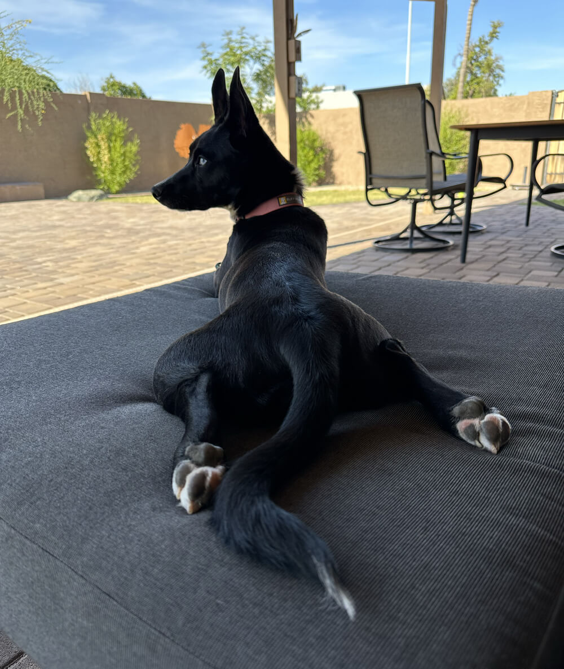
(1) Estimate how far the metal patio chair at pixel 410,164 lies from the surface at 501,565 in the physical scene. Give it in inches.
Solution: Around 125.2 in.
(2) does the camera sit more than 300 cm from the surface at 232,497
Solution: No.
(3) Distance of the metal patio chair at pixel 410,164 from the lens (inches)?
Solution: I'd say 173.6 in.
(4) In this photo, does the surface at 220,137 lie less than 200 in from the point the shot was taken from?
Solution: Yes.
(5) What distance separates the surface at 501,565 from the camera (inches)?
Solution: 62.8 in from the camera.
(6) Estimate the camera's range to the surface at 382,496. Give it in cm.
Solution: 168.8 cm, roughly.
